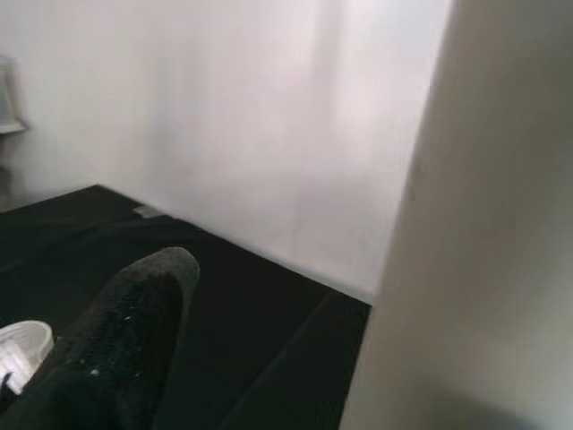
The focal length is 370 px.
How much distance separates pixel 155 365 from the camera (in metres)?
0.071

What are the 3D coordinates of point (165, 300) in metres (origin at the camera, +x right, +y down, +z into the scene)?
(-0.027, 0.018, 0.077)

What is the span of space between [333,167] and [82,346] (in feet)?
1.311

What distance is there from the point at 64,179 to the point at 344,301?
70.6cm

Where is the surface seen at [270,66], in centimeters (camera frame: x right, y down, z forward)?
(-2.3, -18.1, 43.0)

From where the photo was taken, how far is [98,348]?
0.063 meters

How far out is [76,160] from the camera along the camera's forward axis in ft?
2.581

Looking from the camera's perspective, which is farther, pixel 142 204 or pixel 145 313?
pixel 142 204

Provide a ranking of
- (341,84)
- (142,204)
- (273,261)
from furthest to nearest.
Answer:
1. (142,204)
2. (273,261)
3. (341,84)

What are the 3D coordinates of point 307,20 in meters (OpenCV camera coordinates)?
(0.019, -0.215, 0.388)

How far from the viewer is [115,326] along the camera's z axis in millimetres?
67

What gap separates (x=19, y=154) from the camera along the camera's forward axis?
84.9 centimetres

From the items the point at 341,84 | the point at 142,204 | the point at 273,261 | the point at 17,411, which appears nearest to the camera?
the point at 17,411

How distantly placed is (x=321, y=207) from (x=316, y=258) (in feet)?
0.257

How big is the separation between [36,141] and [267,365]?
78.1 cm

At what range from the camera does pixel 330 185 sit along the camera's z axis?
0.455 meters

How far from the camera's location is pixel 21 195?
89.2 cm

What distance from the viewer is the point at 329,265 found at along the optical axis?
0.498 meters

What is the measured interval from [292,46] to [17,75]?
738 mm

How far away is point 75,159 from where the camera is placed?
2.580 ft

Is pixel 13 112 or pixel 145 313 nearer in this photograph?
pixel 145 313

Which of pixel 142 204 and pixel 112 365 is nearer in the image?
pixel 112 365
